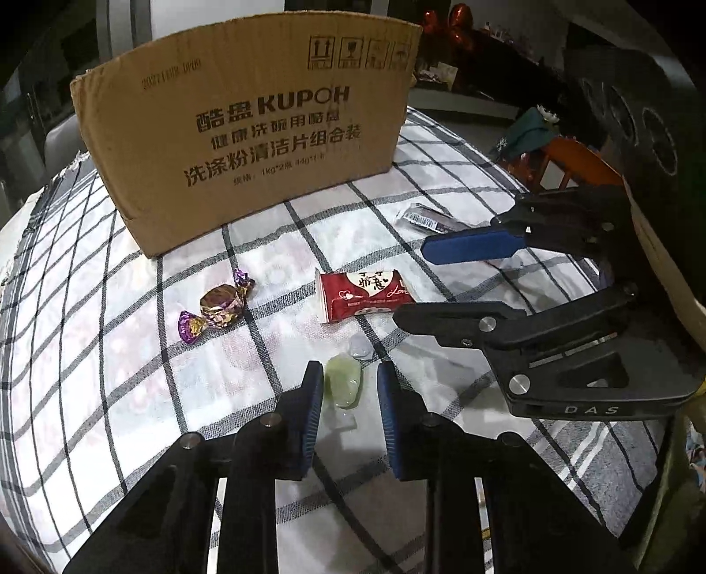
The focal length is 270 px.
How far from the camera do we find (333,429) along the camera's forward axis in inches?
4.92

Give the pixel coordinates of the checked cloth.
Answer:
[110,353]

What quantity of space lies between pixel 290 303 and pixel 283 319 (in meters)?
0.012

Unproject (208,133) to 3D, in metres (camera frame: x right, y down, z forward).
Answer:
(-0.083, -0.098, 0.120)

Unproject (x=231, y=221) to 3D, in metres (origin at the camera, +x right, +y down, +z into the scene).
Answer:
(-0.092, -0.061, 0.192)

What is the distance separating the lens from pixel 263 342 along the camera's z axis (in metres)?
0.146

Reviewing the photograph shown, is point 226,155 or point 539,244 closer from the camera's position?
point 539,244

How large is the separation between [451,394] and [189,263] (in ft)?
0.628

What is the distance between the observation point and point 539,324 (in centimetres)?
7.6

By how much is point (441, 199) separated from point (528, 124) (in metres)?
0.338

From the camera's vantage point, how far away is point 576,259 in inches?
8.49

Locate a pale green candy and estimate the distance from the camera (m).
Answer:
[342,384], 0.132 m

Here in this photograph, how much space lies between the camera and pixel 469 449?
2.52 inches

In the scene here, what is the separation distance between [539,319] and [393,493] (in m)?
0.105

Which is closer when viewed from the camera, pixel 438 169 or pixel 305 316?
pixel 305 316

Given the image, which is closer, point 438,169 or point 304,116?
point 304,116

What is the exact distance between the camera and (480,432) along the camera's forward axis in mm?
127

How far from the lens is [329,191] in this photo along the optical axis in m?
0.219

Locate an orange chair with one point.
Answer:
(574, 164)

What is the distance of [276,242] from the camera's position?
18.4cm
